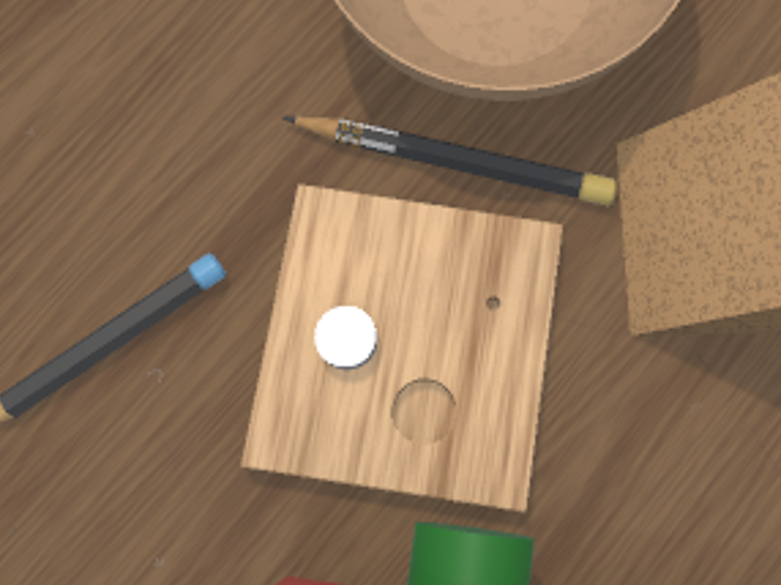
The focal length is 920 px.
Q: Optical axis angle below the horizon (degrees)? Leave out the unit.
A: 78
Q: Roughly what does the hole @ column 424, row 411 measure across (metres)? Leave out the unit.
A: 0.020
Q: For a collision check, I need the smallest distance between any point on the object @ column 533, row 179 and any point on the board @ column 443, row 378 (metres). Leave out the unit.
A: 0.012
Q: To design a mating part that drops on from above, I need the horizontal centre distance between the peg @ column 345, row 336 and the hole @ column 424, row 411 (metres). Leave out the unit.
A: 0.033
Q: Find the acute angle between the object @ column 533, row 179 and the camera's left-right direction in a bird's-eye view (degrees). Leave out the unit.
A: 14
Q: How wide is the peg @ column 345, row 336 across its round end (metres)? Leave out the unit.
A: 0.019
